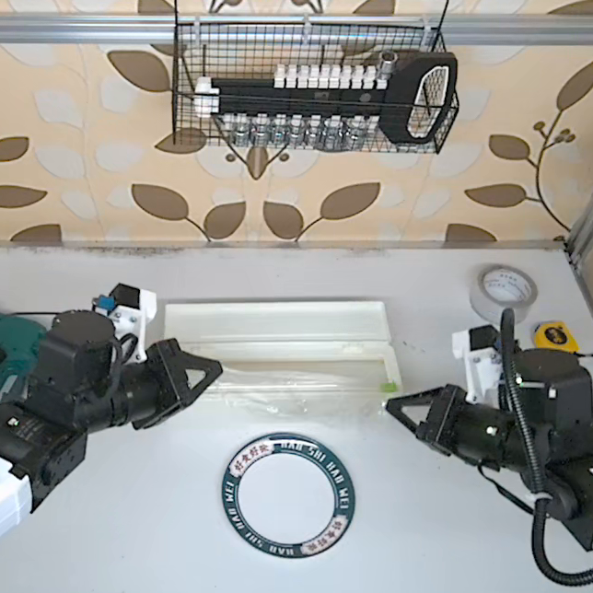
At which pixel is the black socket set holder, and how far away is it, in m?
(407, 99), 0.858 m
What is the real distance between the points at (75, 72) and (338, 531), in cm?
74.8
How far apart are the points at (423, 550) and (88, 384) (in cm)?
52.5
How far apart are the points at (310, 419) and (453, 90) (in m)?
0.449
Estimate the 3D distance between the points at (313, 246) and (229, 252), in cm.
15.7
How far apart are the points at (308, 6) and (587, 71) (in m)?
0.431
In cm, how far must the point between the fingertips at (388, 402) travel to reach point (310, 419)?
9.3
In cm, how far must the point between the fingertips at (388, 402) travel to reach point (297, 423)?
10.9
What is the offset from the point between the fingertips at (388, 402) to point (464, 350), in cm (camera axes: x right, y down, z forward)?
7.0, -6.5, -5.4
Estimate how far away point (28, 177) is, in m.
1.141
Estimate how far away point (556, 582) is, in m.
0.536
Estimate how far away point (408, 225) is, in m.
1.238
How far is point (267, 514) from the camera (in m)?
0.907
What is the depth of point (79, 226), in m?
1.240
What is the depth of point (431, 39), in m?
0.925
